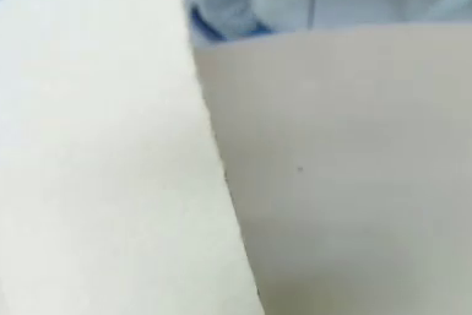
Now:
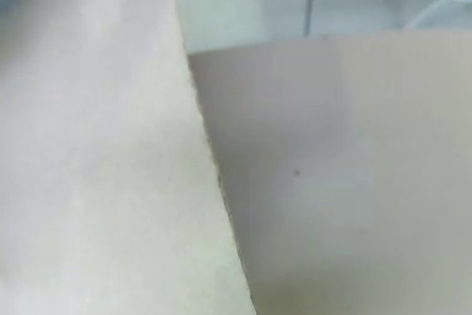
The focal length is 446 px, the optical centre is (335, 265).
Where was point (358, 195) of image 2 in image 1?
[362, 192]
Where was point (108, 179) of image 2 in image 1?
[105, 175]
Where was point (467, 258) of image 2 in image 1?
out of view
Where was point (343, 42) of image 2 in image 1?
[347, 37]
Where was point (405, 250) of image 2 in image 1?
[409, 248]
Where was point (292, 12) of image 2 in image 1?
[295, 9]
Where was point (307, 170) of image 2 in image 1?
[310, 167]
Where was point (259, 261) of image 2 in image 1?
[261, 259]
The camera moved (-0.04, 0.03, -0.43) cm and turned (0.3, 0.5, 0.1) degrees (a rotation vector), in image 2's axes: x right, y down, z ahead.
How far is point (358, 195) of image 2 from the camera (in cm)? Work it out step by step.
In image 1: (362, 192)
Lens distortion: small
Without the rotation = (362, 192) rotated by (-0.3, -0.5, -0.1) degrees = (358, 194)
Parallax in y = 194 - 195 = -1 px, too small to triangulate
Estimated depth: about 30.8 cm
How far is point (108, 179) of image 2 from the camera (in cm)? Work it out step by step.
In image 1: (105, 175)
Lens distortion: too large to triangulate
Estimated depth: about 13.8 cm
